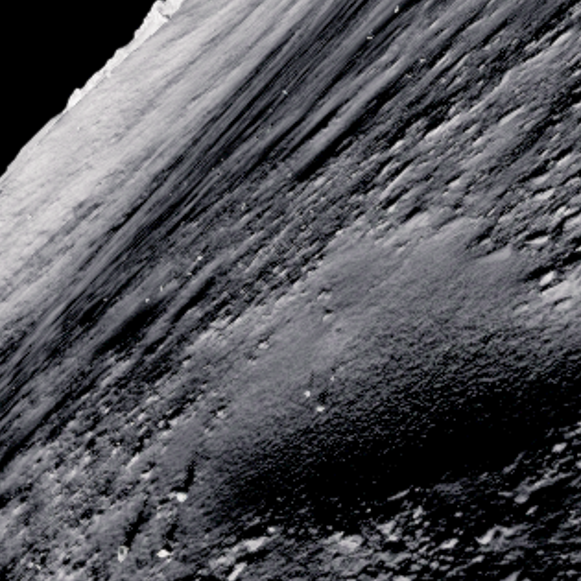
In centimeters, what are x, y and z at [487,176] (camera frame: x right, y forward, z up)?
(64, 222, 37)

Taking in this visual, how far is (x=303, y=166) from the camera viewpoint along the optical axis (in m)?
4.55

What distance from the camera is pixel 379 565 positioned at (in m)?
1.22

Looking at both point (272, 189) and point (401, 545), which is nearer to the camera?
point (401, 545)

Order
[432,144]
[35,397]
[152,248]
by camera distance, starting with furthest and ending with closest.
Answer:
[152,248] > [35,397] > [432,144]

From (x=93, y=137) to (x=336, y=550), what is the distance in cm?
7229

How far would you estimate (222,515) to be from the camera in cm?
177

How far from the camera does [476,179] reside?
2.26 meters

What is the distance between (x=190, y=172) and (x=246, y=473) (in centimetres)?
1251

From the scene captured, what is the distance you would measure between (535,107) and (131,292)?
16.8ft

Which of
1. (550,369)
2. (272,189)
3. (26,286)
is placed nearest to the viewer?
(550,369)

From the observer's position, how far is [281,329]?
254cm

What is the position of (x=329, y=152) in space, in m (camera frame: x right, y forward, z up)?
(0.22, 4.26, 0.92)

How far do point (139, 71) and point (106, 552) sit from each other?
80945 millimetres

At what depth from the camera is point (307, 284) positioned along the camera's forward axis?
2709 millimetres

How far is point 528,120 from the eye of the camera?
231 cm

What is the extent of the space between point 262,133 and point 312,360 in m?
6.12

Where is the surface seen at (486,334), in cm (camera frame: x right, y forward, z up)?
(46, 156, -12)

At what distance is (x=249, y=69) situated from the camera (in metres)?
38.3

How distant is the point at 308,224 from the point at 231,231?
157 centimetres

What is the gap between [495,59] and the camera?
3.08 metres

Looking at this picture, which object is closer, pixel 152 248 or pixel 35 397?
pixel 35 397

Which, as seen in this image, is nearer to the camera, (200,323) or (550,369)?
(550,369)
